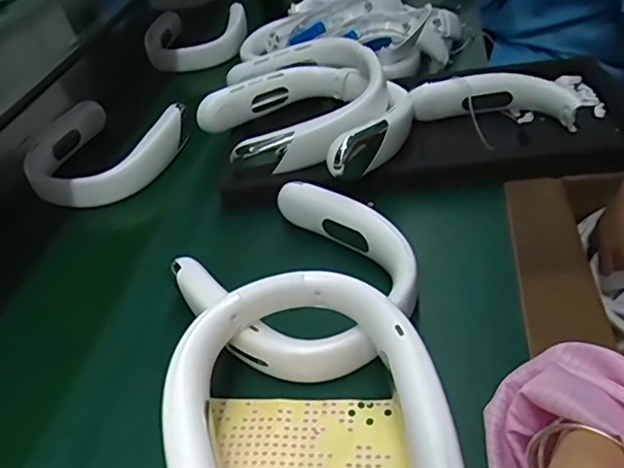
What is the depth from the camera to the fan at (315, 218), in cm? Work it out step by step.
Edge pixels: (226, 348), (398, 229)
True size across the line of sight ≈ 18.9 cm
Apparent size = √((398 − 226)² + (348 − 229)²) = 209 px
Focal length ≈ 550 px
Depth = focal length × true size ÷ apparent size = 550 × 18.9 ÷ 209 = 49.7 cm
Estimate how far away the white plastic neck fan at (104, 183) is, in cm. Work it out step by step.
Edge pixels: (27, 152), (177, 155)
True size across the line of sight ≈ 20.8 cm
Apparent size = √((177 − 27)² + (155 − 152)²) = 150 px
Depth = focal length × true size ÷ apparent size = 550 × 20.8 ÷ 150 = 76.3 cm
